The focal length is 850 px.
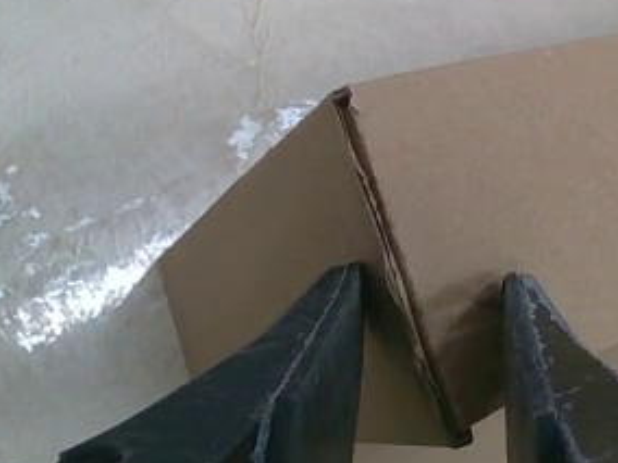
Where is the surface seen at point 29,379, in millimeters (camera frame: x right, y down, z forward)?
(-85, 45, 290)

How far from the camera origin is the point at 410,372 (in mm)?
146

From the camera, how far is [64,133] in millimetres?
306

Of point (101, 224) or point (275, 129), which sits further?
point (275, 129)

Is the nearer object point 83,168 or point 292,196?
point 292,196

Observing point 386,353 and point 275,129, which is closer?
point 386,353

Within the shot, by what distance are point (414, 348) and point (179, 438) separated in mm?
65

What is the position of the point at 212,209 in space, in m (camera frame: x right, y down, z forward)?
(-0.024, -0.006, 0.231)

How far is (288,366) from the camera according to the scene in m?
0.102

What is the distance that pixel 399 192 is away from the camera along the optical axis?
14.2 cm

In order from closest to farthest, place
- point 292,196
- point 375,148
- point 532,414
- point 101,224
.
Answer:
point 532,414, point 375,148, point 292,196, point 101,224

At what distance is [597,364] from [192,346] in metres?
0.206

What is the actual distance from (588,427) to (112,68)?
0.265 meters

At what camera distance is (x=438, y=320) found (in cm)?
14.1

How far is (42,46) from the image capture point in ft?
1.016

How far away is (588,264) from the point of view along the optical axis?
0.501 feet

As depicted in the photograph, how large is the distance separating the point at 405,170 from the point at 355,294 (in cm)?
2.3

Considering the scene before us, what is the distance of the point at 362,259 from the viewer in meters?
0.151

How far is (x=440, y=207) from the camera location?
0.144m

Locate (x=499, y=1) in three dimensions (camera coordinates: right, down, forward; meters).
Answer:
(0.086, -0.105, 0.372)

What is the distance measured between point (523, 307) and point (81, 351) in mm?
205

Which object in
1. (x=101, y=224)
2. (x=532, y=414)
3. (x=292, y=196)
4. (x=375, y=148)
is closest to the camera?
(x=532, y=414)

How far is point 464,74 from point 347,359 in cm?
5.6
